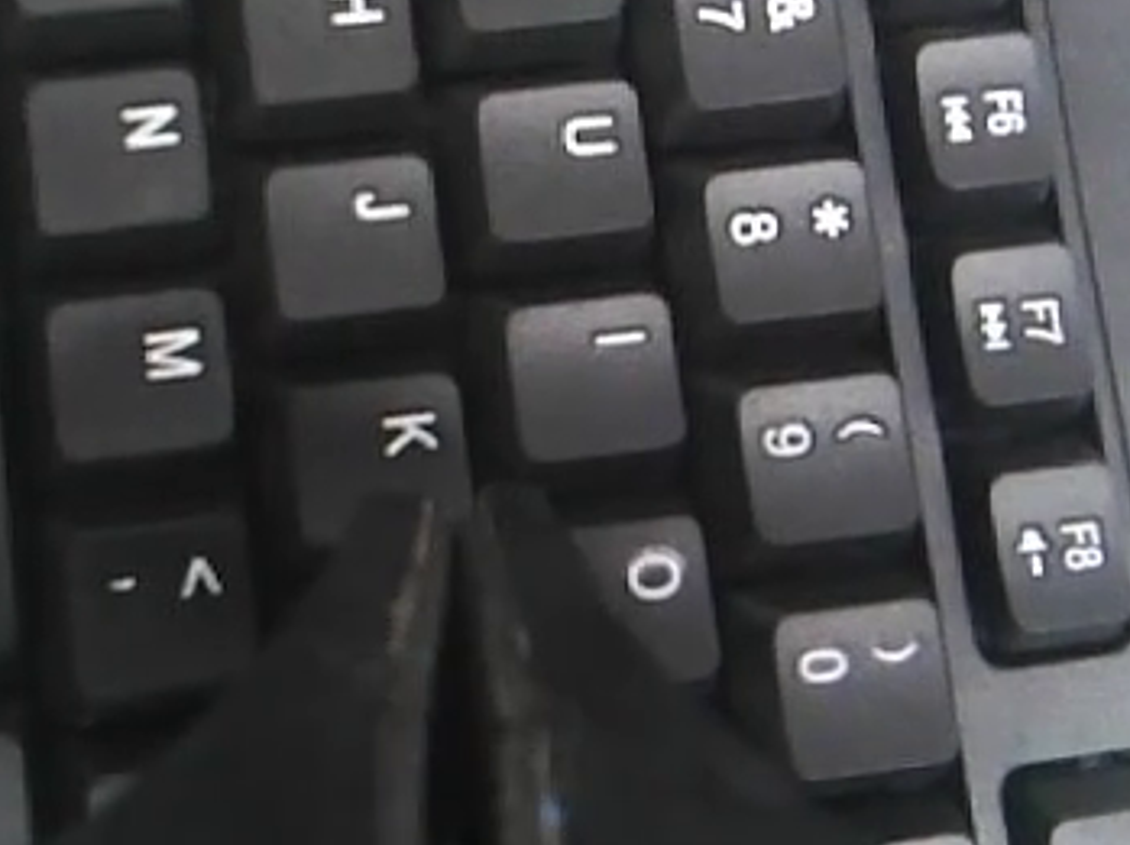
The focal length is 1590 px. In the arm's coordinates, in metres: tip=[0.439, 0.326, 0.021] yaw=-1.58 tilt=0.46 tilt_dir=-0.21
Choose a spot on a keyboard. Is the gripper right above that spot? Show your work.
Keyboard: at (202, 40)
Where the gripper would land: (436, 663)
Gap right in the picture ≈ -0.021 m
Gap up in the picture ≈ 0.052 m
Picture right, in the arm's axes = (cos(yaw), sin(yaw)) = (cos(-1.58), sin(-1.58)) = (-0.009, -1.000)
Picture up, in the arm's axes = (-sin(yaw), cos(yaw)) = (1.000, -0.009)
Move = gap right * picture right + gap up * picture up = -0.021 * (-0.009, -1.000) + 0.052 * (1.000, -0.009) = (0.052, 0.021) m
New position = tip + move = (0.439, 0.326) + (0.052, 0.021) = (0.491, 0.347) m
Length of the move = sqrt(0.052^2 + 0.021^2) = 0.056 m
Lined up (within 0.02 m)? 0.056 >= 0.02, so no
